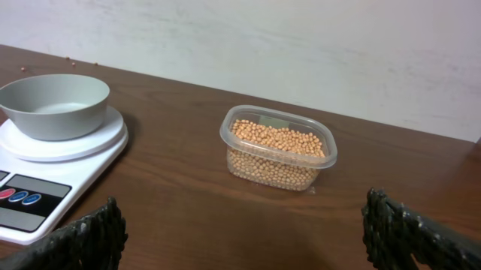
[request] For someone behind the camera facing the same way, is the bowl at pixel column 54, row 104 on their left-hand side?
[reply] yes
[request] Would pulling the white scale at pixel column 50, row 169 to the left bring it closer to the centre of the photo?
[reply] no
[request] Should a centred tool travel away from or towards the left side of the frame to grab the bowl at pixel column 54, row 104?
[reply] towards
